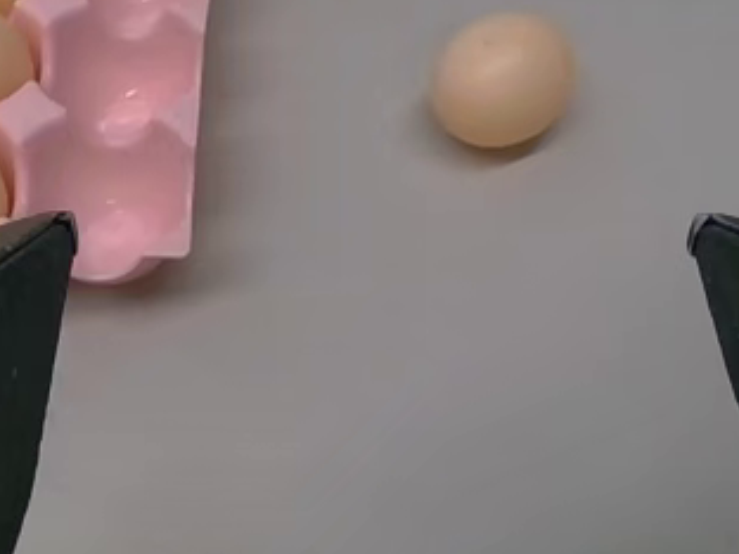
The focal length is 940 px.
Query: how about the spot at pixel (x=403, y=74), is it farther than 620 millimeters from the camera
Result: no
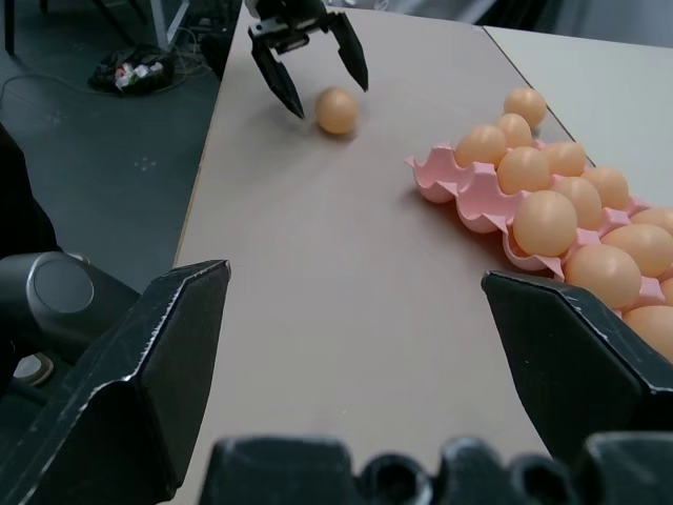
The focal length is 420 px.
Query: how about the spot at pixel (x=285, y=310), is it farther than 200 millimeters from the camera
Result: yes
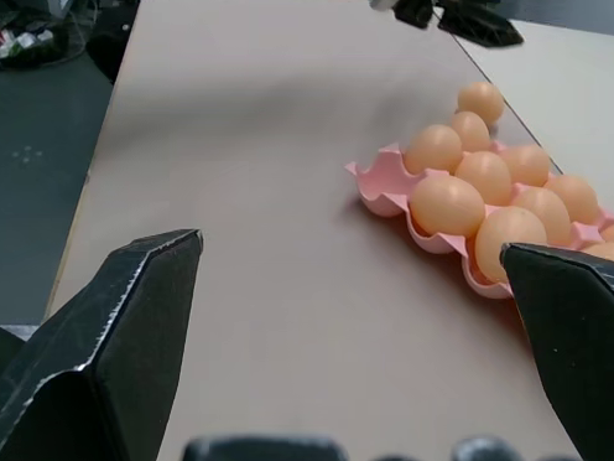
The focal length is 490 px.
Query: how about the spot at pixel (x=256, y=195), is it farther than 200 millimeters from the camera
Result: yes
